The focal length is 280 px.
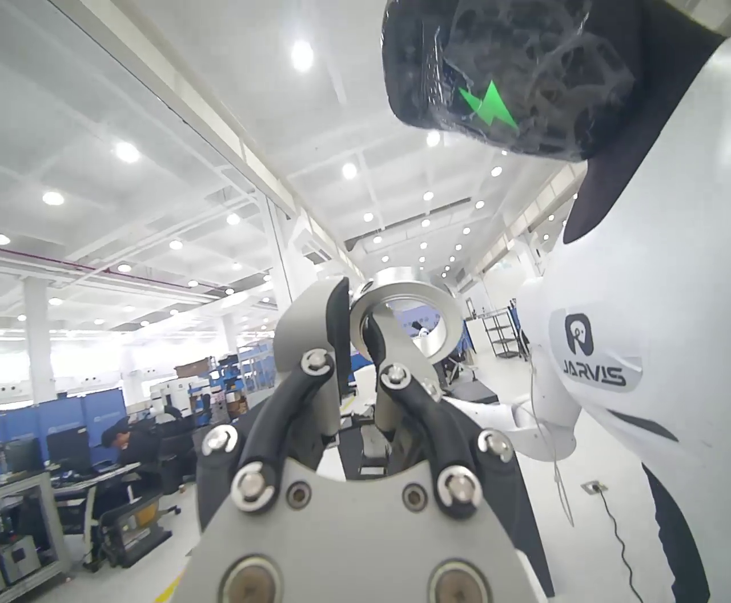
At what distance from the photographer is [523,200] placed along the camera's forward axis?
665.4 centimetres

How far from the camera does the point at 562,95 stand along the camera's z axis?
0.19 m

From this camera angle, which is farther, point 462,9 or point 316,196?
point 316,196

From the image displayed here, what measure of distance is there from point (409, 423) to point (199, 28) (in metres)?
3.91

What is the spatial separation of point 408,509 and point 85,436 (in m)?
3.40

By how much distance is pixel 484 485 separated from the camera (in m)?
0.06

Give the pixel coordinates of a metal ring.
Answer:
[424,342]

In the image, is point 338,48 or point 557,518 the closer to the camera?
point 557,518

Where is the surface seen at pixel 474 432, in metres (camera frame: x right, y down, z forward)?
(0.033, 0.035, 0.075)

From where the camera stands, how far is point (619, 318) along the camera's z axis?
159 millimetres

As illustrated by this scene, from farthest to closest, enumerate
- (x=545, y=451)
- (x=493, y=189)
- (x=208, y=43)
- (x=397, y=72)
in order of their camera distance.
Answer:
1. (x=493, y=189)
2. (x=208, y=43)
3. (x=545, y=451)
4. (x=397, y=72)

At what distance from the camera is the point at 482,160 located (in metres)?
5.43

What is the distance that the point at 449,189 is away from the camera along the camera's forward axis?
612.2 cm

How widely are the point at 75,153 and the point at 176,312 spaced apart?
4.66m

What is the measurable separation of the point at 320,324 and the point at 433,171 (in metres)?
6.18

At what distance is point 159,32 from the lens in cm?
235.4

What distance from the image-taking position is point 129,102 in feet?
9.06

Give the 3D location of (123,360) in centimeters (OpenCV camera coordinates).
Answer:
(-545.7, 127.8, 614.0)
